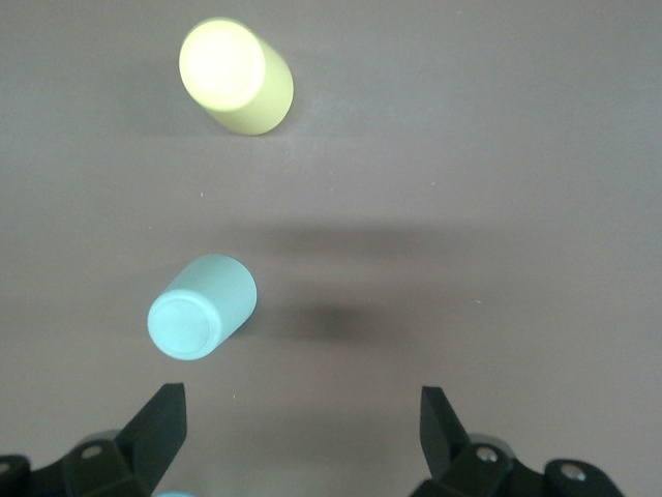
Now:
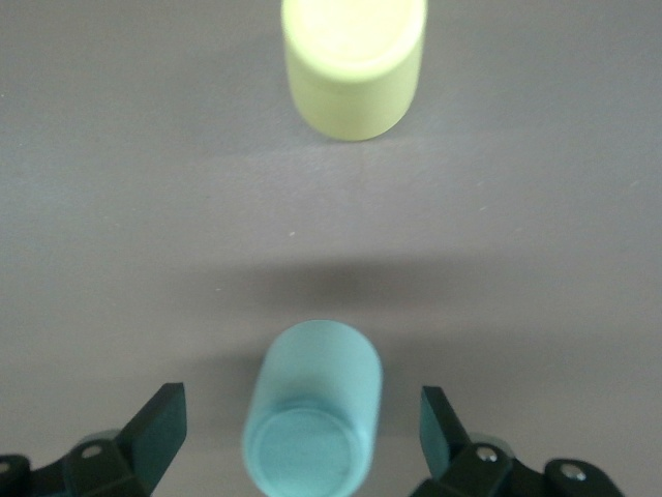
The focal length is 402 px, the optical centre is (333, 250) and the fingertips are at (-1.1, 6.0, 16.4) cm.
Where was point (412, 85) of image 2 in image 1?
[280, 103]
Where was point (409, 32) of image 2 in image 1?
[256, 78]
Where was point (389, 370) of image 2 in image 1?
[262, 292]
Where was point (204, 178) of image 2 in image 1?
[142, 149]
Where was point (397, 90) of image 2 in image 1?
[261, 111]
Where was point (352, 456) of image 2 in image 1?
[210, 330]
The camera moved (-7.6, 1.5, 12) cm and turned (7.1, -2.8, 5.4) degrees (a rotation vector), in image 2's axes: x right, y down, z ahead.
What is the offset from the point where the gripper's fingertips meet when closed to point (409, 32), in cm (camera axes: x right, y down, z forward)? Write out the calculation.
In image 1: (256, 78)
Lens distortion: small
Without the rotation = (256, 78) rotated by (-7.1, 2.8, -5.4) degrees = (266, 142)
Parallax in x = 266 - 409 = -143 px
Pixels from centre = 266 - 333 = -67 px
Depth = (focal length × move right - pixels from centre × move ahead) / parallax = (402 × (-7.6) - (-67) × 12) / (-143) = (-3055.2 - (-804)) / (-143) = -2251.2 / (-143) = 15.7 cm
Right of the camera = (x - centre x) × depth / focal length = (409 - 333) × 15.7 / 402 = 3.0 cm
Down from the camera = (y - centre y) × depth / focal length = (32 - 250) × 15.7 / 402 = -8.5 cm
Offset = (right, down, depth) - fingertips = (3.0, -8.5, 15.7) - (-1.1, 6.0, 16.4) = (4.1, -14.5, -0.7) cm
Between the fingers? no
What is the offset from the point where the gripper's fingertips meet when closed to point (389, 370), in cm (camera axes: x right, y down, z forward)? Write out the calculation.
In image 1: (262, 292)
Lens distortion: small
Without the rotation = (262, 292) rotated by (-7.1, 2.8, -5.4) degrees = (287, 348)
Parallax in x = 287 - 389 = -102 px
Pixels from centre = 287 - 333 = -46 px
Depth = (focal length × move right - pixels from centre × move ahead) / parallax = (402 × (-7.6) - (-46) × 12) / (-102) = (-3055.2 - (-552)) / (-102) = -2503.2 / (-102) = 24.5 cm
Right of the camera = (x - centre x) × depth / focal length = (389 - 333) × 24.5 / 402 = 3.4 cm
Down from the camera = (y - centre y) × depth / focal length = (370 - 250) × 24.5 / 402 = 7.3 cm
Offset = (right, down, depth) - fingertips = (3.4, 7.3, 24.5) - (-1.1, 6.0, 16.4) = (4.5, 1.3, 8.1) cm
Between the fingers? no
